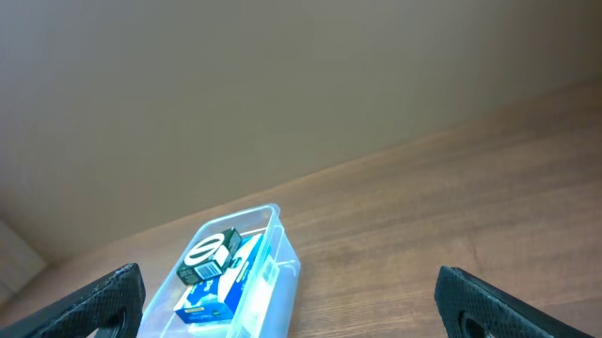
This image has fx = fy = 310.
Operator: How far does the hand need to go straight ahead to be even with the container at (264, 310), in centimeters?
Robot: approximately 15.9 cm
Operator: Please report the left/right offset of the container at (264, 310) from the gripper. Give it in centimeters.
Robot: 3.7 cm left
